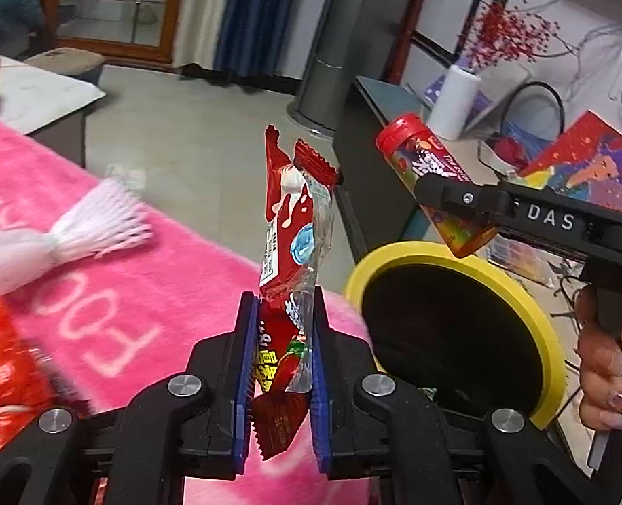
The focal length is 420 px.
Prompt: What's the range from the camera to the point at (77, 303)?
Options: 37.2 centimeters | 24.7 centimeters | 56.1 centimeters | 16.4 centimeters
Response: 24.7 centimeters

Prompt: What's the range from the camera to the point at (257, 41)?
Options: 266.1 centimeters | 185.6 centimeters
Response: 185.6 centimeters

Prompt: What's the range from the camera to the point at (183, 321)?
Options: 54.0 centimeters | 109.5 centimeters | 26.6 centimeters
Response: 26.6 centimeters

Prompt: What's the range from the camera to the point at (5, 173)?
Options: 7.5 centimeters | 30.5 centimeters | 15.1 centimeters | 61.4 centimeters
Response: 30.5 centimeters

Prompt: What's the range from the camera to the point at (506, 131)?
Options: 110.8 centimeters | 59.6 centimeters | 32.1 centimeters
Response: 110.8 centimeters

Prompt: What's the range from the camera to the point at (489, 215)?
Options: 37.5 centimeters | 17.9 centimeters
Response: 17.9 centimeters

